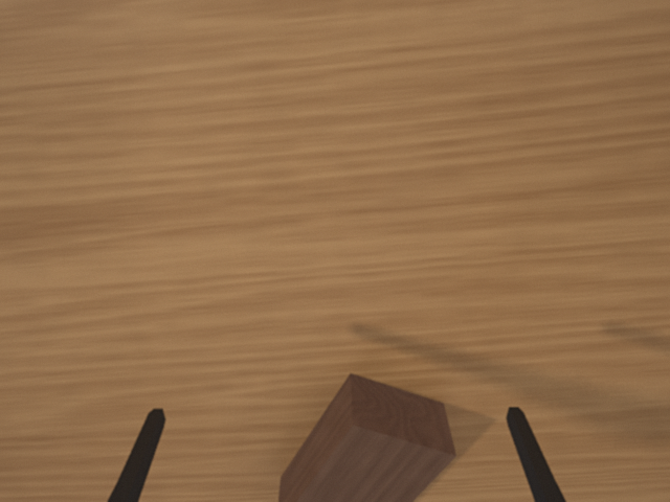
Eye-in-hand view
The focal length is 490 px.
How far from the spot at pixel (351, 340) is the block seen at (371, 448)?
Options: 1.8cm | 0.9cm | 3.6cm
3.6cm
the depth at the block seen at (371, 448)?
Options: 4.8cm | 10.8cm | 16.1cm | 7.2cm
16.1cm
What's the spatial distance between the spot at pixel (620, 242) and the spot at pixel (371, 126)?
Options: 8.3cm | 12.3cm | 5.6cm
8.3cm
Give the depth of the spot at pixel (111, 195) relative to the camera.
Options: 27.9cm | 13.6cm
13.6cm
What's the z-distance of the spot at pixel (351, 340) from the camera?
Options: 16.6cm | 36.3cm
16.6cm
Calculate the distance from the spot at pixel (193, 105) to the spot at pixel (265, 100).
1.8cm
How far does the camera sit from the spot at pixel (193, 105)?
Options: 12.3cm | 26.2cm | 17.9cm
12.3cm
